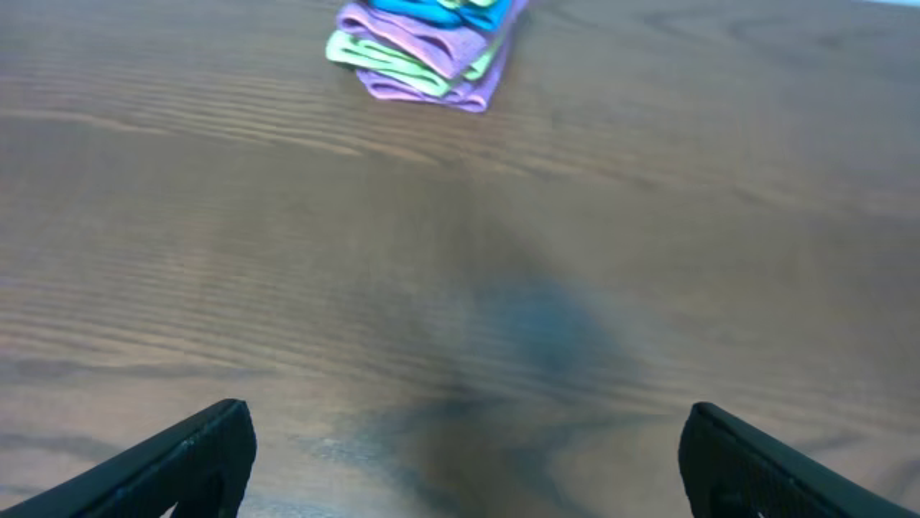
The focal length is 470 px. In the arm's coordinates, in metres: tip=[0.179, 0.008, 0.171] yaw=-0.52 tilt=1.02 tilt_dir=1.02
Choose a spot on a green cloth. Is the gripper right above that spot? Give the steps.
Green cloth: pixel (362, 52)
Spot straight below the gripper: (438, 505)
Error right in the picture: about -0.076 m
Error up in the picture: about 0.329 m
Picture right, in the arm's axes = (cos(yaw), sin(yaw)) = (cos(-0.52), sin(-0.52)) = (0.868, -0.497)
Picture up, in the arm's axes = (-sin(yaw), cos(yaw)) = (0.497, 0.868)
Move = error right * picture right + error up * picture up = -0.076 * (0.868, -0.497) + 0.329 * (0.497, 0.868) = (0.098, 0.323) m
Target = tip + move = (0.179, 0.008) + (0.098, 0.323) = (0.277, 0.331) m
Length of the move = sqrt(0.098^2 + 0.323^2) = 0.338 m
Lined up (within 0.02 m)? 0.338 >= 0.02, so no
